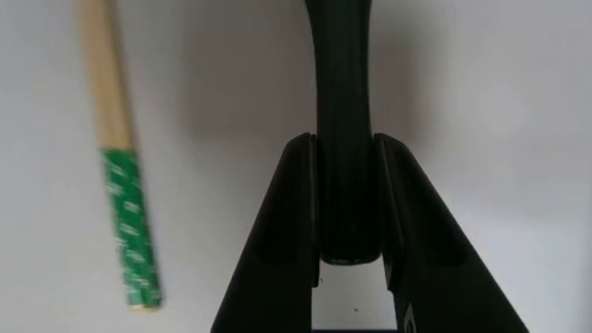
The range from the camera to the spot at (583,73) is 16 cm.
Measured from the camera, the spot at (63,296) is 20 cm away.
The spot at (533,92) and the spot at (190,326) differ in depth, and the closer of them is the spot at (533,92).
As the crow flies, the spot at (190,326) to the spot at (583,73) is 22 cm.
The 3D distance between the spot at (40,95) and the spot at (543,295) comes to 26 cm.
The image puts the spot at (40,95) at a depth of 18 cm.
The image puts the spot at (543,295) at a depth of 18 cm.
